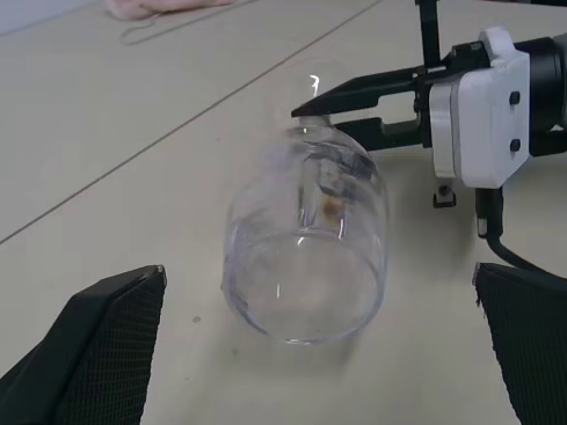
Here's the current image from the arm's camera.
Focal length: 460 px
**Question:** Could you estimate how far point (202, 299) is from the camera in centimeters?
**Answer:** 22.7

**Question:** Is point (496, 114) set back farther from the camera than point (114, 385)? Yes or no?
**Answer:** yes

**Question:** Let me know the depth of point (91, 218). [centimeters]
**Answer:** 28.3

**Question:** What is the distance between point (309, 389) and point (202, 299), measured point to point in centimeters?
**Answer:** 7.2

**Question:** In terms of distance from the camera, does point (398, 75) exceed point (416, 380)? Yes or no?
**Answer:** yes

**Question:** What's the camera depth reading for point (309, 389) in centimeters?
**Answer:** 18.8

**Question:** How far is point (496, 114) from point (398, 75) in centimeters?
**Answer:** 6.8

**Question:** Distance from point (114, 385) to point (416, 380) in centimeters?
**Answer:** 14.9

